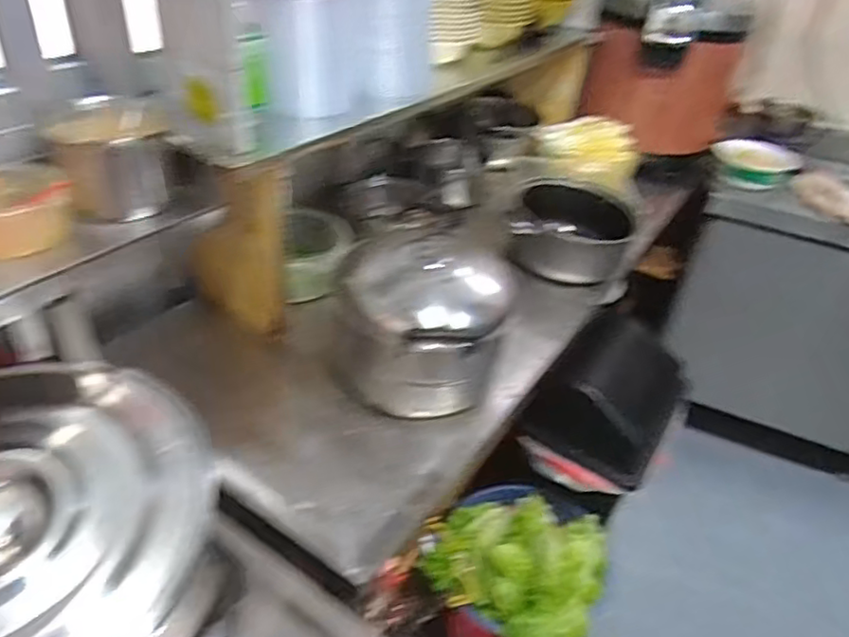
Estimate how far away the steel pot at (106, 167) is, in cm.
70.6
